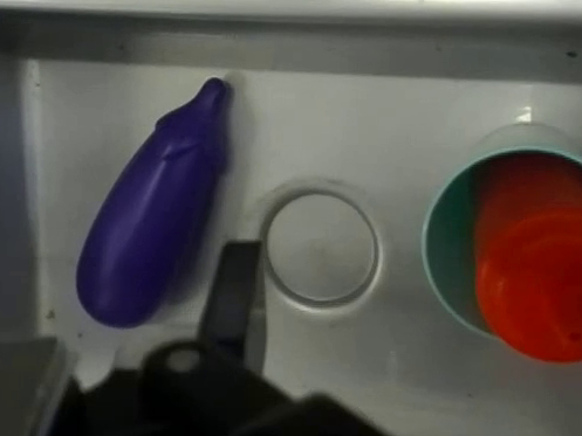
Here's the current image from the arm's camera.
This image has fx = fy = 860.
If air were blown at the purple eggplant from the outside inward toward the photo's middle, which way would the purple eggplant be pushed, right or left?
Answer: right
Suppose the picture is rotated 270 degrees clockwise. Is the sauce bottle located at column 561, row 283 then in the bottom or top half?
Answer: top
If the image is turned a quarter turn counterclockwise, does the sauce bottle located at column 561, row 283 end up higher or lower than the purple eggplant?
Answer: higher
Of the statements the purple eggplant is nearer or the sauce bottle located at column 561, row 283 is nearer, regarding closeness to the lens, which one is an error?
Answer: the purple eggplant is nearer
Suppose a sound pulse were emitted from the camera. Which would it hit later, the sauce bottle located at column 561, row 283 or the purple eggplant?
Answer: the purple eggplant
